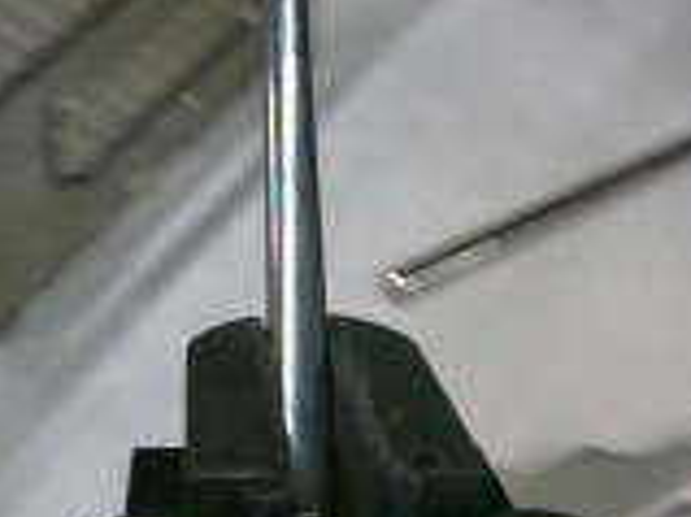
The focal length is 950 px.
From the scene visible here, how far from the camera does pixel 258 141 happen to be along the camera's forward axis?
27.7 centimetres

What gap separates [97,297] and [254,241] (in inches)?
1.78

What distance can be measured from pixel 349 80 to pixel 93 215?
0.096m

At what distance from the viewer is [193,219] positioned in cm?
25.9

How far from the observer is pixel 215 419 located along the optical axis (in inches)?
3.41

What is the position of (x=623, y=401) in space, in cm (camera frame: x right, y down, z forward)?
(6.9, 3.7, 24.6)

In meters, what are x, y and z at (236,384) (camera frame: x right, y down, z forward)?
(-0.011, 0.013, 0.093)

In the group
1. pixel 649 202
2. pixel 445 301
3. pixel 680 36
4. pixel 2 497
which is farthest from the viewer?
pixel 680 36

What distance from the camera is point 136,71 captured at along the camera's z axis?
22.0cm

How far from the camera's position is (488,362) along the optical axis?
0.811 feet

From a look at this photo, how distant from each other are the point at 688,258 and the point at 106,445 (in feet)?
0.544

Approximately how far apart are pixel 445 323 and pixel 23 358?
109 mm

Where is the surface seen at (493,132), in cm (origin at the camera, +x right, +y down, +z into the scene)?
(4.2, -3.6, 29.0)

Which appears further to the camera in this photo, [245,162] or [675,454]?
[245,162]

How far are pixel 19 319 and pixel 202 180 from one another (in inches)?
2.57

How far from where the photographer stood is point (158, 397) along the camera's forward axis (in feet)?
0.751

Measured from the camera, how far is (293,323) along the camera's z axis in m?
0.107

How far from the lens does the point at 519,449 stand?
0.235 m

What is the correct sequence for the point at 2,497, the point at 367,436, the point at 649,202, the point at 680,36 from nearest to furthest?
the point at 367,436
the point at 2,497
the point at 649,202
the point at 680,36

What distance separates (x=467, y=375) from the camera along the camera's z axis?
0.801ft

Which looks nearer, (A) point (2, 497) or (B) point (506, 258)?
(A) point (2, 497)

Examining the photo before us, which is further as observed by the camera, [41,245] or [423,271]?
[423,271]

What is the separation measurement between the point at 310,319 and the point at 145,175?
0.519 ft
